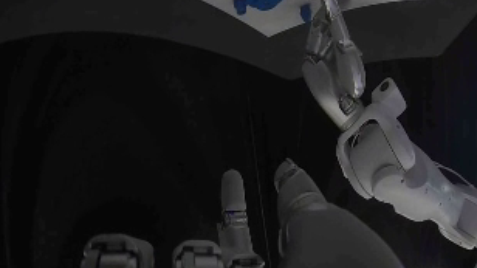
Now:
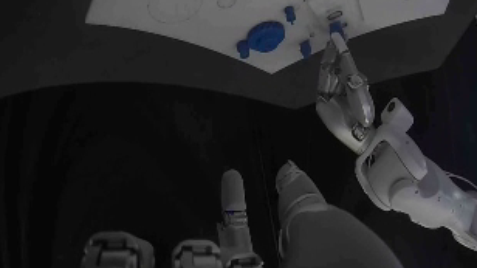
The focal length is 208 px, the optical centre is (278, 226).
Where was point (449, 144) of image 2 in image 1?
[443, 135]
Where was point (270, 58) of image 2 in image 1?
[267, 18]
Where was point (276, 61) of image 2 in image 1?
[274, 22]
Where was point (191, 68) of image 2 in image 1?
[184, 22]
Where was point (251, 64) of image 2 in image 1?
[247, 23]
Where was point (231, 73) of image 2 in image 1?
[226, 32]
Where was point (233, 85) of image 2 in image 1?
[227, 46]
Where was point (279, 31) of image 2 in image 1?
out of view
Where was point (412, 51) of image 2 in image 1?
[415, 33]
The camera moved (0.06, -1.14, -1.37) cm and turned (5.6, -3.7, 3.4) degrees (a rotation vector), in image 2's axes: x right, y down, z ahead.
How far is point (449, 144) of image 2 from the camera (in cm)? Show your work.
Same point in image 1: (443, 135)
Lens distortion: too large to triangulate
Estimated depth ≈ 102.0 cm
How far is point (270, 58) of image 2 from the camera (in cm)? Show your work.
Same point in image 1: (267, 18)
Lens distortion: too large to triangulate
Estimated depth ≈ 36.4 cm
